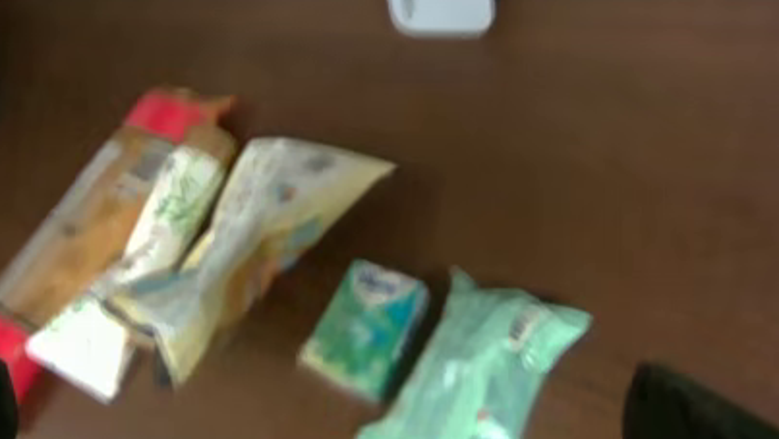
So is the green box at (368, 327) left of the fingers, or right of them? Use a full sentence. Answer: To reach the green box, the hand has to go right.
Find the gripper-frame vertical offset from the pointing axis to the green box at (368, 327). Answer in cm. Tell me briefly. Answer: Go 17.5 cm down.
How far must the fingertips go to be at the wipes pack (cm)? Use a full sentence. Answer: The distance separating the wipes pack from the fingertips is 25.7 cm.
